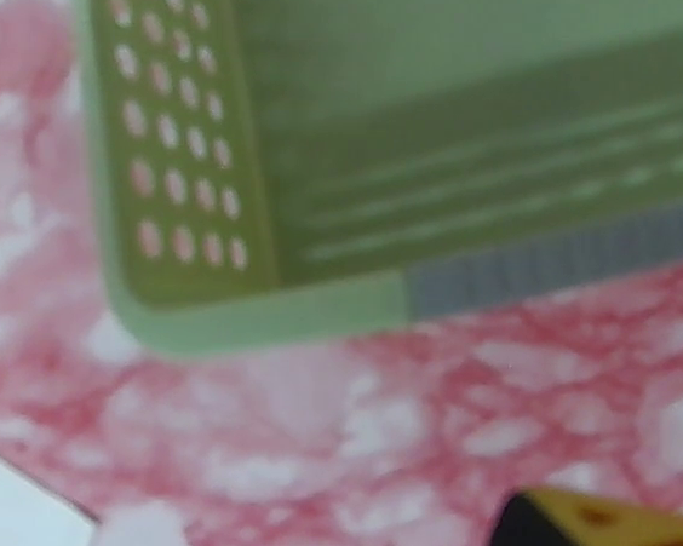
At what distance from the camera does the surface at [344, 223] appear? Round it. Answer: approx. 24 cm
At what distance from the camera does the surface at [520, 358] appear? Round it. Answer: approx. 23 cm
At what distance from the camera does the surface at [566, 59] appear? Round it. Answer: approx. 23 cm
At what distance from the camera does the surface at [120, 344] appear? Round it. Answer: approx. 26 cm
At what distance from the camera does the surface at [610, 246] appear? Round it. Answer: approx. 14 cm
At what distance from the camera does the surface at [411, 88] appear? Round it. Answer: approx. 24 cm
